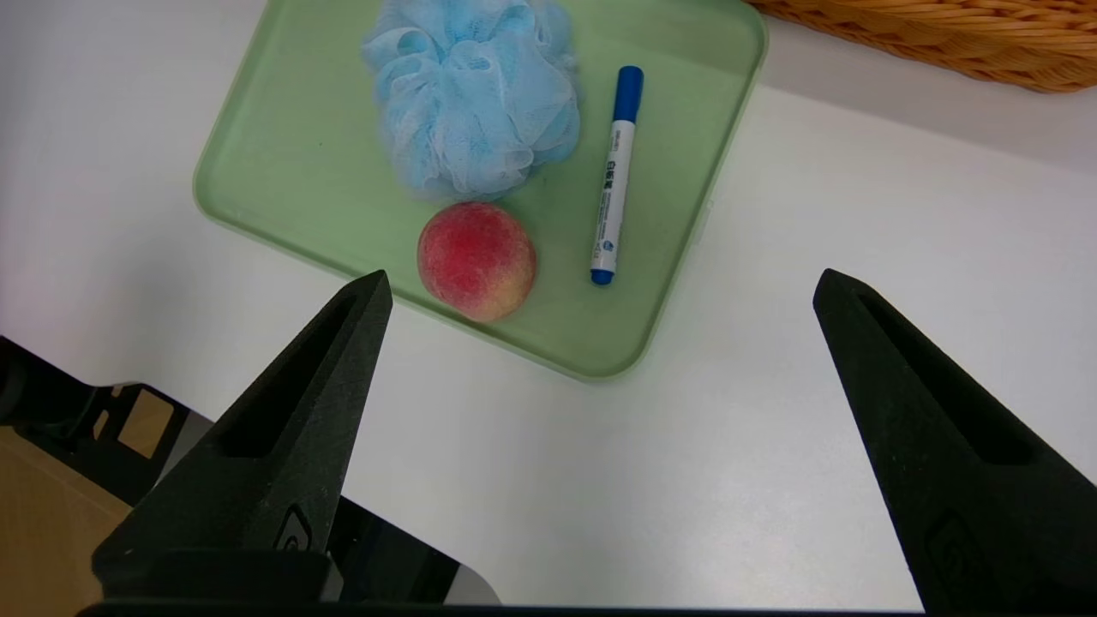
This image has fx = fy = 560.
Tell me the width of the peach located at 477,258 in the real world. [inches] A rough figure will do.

3 inches.

